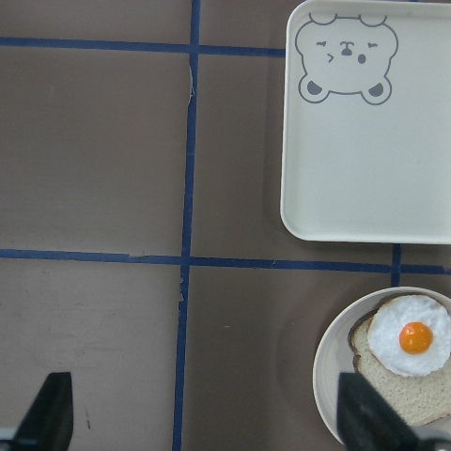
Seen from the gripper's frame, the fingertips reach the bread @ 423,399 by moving 10.6 in to the right, 6.6 in down and 11.9 in forward.
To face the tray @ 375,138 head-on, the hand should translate 8.8 in to the right and 4.8 in up.
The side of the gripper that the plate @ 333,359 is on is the right.
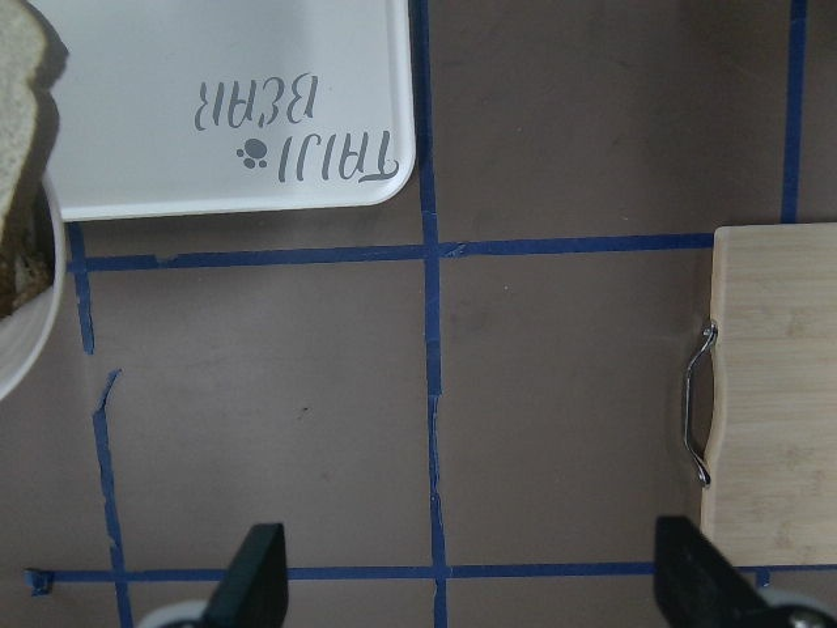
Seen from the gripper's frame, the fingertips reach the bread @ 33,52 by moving 6.5 in to the left, 6.1 in up and 3.6 in forward.
